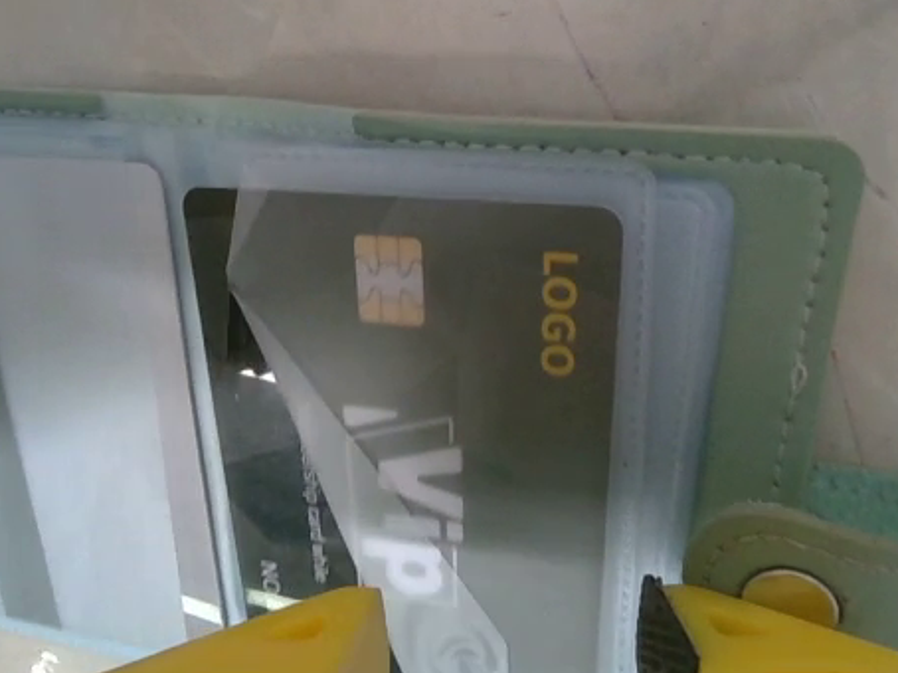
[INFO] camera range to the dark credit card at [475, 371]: 10 cm
